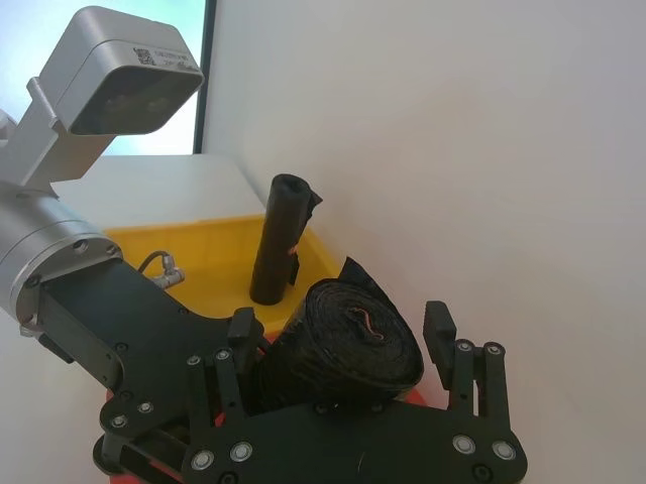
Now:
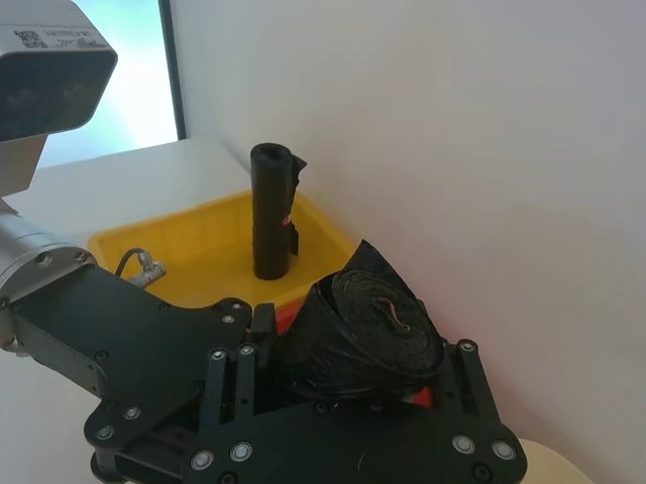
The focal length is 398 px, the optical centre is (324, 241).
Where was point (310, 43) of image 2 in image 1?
[343, 91]
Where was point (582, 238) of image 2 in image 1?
[574, 316]
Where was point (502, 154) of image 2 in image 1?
[509, 225]
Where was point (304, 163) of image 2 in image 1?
[320, 200]
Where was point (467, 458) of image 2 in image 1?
on the gripper
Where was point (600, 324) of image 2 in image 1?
[580, 400]
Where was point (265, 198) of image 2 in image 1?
[277, 225]
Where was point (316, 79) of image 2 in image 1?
[343, 123]
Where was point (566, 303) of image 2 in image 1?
[550, 374]
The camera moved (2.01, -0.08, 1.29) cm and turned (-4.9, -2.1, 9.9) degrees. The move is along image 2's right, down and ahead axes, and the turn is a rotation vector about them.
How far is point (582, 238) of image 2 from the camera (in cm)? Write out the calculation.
Match in image 1: (574, 316)
Lens distortion: small
Without the rotation = (574, 316) rotated by (4.9, 2.1, -9.9) degrees = (599, 237)
Disparity in x = 599 - 582 = 17 px
Pixels from centre = 599 - 324 = 275 px
Depth = (focal length * move right - pixels from centre * move ahead) / disparity = (398 * 2.01 - 275 * 1.29) / 17 = (799.98 - 354.75) / 17 = 445.23 / 17 = 26.2 cm
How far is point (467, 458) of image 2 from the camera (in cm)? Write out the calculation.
Match in image 1: it moves with the camera, so can't triangulate
Estimated depth: about 10.2 cm
